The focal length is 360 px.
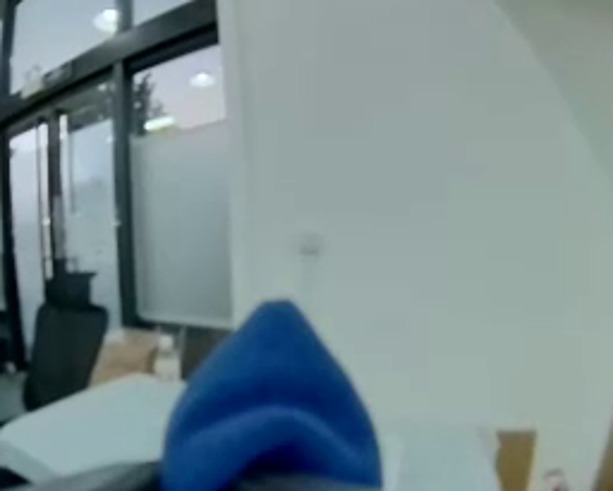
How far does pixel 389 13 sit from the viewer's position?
1480 millimetres

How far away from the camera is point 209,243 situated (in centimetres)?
210.5

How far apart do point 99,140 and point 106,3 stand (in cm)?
114.3

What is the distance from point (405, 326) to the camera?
4.917 ft

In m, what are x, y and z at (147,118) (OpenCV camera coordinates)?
(-1.030, -0.892, 2.230)

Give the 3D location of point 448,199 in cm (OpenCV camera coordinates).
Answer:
(55.7, -17.9, 145.2)

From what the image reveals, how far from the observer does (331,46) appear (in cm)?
155.5

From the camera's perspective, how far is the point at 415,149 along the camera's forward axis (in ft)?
4.856

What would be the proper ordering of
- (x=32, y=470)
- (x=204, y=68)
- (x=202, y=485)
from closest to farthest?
(x=202, y=485) < (x=32, y=470) < (x=204, y=68)

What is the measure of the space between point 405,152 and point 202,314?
4.792 feet

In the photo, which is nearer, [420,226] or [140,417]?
[140,417]

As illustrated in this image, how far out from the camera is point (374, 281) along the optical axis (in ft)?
5.028

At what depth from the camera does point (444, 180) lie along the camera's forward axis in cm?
145.4

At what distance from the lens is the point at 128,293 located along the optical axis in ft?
7.291

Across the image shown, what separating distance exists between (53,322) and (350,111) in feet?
5.163

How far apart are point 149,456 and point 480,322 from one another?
1.282 metres

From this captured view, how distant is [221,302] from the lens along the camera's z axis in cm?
209.3

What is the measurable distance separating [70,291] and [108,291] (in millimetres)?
1149

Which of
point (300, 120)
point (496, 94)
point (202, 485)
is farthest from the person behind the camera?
point (300, 120)

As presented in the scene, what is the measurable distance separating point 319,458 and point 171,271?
7.435ft

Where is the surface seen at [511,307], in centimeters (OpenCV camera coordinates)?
(80.3, 22.2, 139.1)

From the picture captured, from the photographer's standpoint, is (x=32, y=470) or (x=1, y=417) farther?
(x=1, y=417)
